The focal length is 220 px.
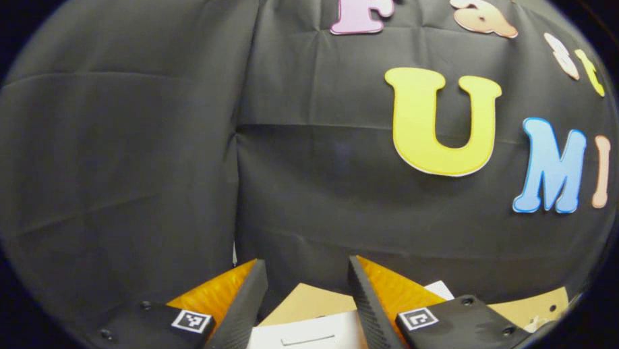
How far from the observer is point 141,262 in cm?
45.1

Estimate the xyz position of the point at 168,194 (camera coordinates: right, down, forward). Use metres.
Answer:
(-0.414, 0.069, 0.536)

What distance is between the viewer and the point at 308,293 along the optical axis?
24.76 inches

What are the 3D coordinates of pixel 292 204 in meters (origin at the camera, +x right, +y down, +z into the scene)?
(-0.057, 0.112, 0.708)

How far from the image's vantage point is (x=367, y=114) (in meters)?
0.587

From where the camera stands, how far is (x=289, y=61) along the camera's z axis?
0.660 metres

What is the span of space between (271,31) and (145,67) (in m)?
0.513

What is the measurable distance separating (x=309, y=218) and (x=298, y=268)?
248mm

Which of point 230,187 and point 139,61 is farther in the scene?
point 230,187

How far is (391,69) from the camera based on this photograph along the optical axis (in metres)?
0.540

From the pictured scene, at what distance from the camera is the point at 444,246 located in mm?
535

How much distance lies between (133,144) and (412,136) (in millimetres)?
766

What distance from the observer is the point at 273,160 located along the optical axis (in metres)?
0.716

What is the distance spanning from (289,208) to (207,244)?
331mm

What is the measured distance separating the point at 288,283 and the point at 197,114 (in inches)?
31.10

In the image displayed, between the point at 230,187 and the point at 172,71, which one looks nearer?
the point at 172,71

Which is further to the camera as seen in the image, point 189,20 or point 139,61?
point 189,20

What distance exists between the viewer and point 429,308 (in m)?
0.066

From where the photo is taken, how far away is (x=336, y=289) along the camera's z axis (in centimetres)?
69.5

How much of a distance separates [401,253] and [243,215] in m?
0.591

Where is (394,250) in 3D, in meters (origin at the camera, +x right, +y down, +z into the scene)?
(0.266, 0.269, 0.601)
